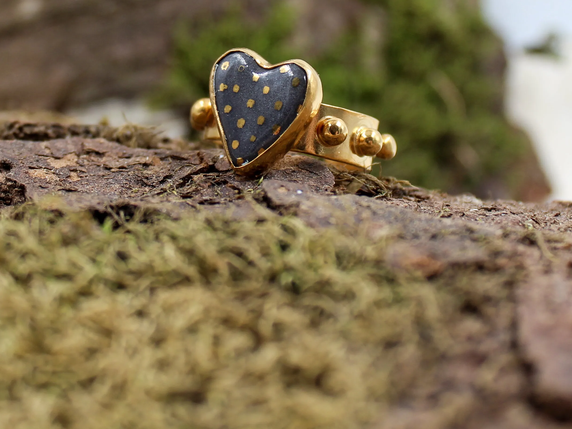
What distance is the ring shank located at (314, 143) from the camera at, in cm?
Estimated at 10.6 centimeters.
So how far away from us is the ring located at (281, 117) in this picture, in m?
That's 0.104 meters.
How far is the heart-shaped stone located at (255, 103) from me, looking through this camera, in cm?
I'd say 10.6 centimeters.
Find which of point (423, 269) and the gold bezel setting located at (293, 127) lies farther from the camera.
The gold bezel setting located at (293, 127) is the more distant one.
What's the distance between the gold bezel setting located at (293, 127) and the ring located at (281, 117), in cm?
Roughly 0.2 centimeters in a straight line.
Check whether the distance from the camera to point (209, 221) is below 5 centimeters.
Nope
